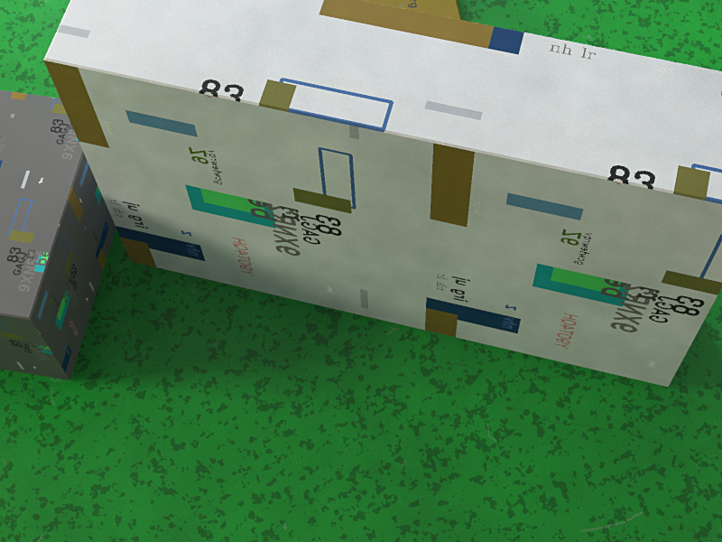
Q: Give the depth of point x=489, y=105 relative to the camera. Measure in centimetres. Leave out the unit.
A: 49.7
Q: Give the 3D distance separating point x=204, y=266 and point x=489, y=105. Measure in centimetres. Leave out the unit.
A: 21.9
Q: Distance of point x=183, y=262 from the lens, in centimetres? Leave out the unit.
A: 66.2
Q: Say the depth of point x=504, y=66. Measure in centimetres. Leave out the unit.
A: 50.5
